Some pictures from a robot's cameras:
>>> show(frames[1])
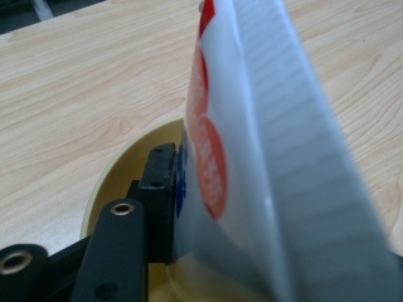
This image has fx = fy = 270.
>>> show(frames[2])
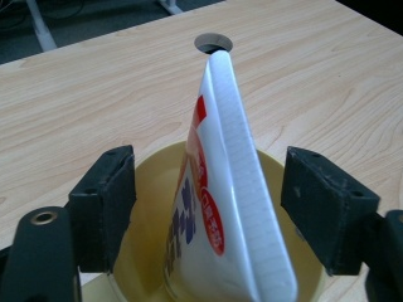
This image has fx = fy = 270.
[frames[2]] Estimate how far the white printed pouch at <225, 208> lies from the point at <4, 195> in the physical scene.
~225 millimetres

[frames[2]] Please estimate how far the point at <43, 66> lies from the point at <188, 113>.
Close to 178 millimetres.

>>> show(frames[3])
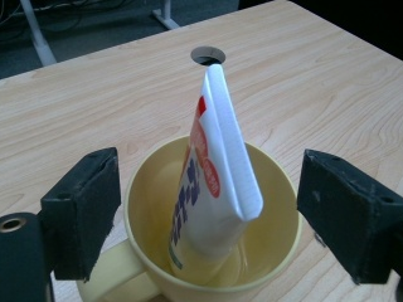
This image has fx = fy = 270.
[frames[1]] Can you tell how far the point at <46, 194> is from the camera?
Roughly 188 millimetres.

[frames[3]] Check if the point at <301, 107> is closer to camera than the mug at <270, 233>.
Nope

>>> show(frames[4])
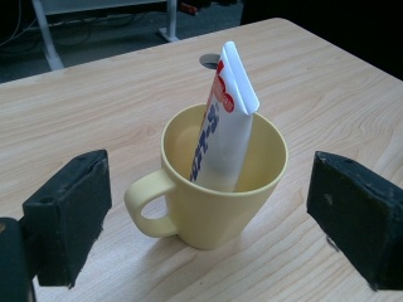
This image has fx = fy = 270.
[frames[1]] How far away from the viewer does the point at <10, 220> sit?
The depth is 176 millimetres.

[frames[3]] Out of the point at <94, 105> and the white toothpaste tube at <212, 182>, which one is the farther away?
the point at <94, 105>

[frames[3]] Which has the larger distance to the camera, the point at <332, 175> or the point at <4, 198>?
The more distant is the point at <4, 198>.

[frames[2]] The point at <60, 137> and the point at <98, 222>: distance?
About 208 millimetres.

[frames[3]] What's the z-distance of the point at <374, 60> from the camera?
About 422 millimetres.

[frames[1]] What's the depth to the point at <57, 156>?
About 204 millimetres.

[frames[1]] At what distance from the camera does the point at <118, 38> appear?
Maybe 280 millimetres.

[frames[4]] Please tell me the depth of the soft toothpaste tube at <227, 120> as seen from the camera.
139 millimetres.

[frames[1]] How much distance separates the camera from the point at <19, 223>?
176 millimetres.

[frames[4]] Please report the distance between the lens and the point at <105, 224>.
Maybe 242 millimetres.

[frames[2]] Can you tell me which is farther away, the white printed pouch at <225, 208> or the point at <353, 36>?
The more distant is the point at <353, 36>.

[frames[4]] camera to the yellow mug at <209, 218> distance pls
Depth: 184 millimetres.

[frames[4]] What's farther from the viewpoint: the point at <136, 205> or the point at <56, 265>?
The point at <136, 205> is further away.

